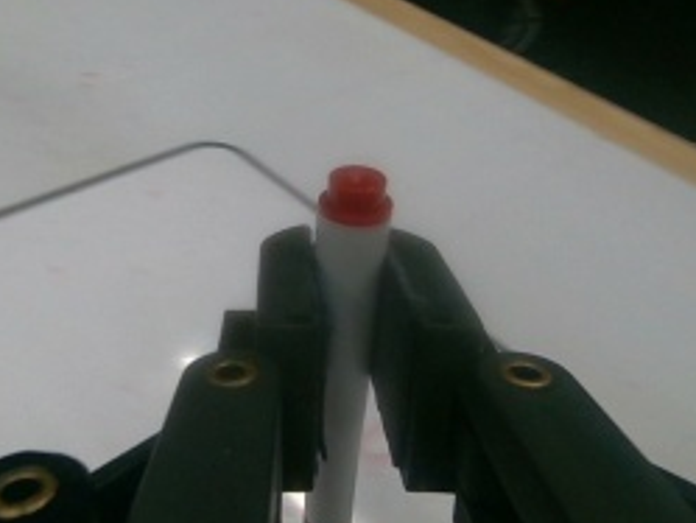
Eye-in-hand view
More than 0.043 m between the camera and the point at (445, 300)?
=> Yes.
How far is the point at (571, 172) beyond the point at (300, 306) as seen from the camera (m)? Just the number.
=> 0.271
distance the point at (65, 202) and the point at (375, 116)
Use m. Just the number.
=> 0.182
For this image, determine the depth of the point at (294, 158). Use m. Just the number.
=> 0.305
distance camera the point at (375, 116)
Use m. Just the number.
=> 0.353
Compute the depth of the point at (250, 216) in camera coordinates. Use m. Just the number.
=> 0.260
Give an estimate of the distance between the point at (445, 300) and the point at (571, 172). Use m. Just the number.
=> 0.296
